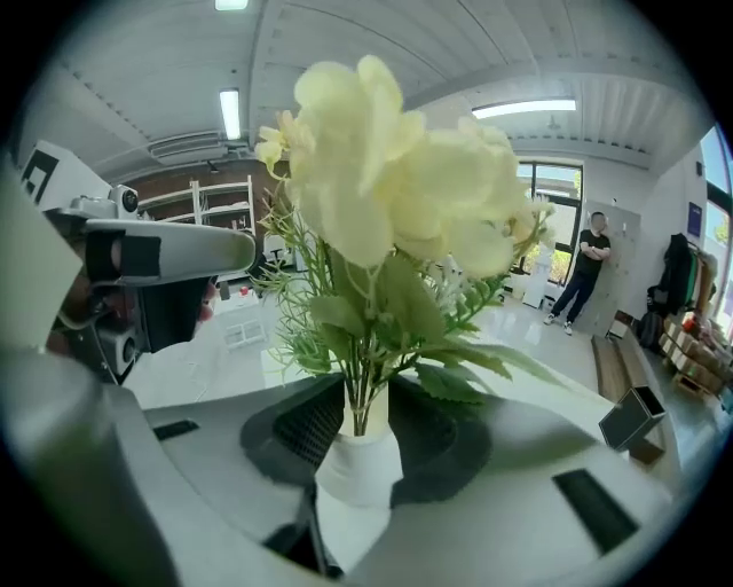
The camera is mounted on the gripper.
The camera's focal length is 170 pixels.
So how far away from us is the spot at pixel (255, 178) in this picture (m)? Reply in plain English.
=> About 2.82 meters from the camera.
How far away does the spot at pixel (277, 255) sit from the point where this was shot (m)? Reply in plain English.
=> Roughly 2.76 meters from the viewpoint.
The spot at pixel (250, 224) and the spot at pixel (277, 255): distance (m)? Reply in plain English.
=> 0.96 meters
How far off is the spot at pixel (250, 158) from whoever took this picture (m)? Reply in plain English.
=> The depth is 2.48 meters.
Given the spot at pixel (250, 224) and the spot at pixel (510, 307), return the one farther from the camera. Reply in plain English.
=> That would be the spot at pixel (250, 224).
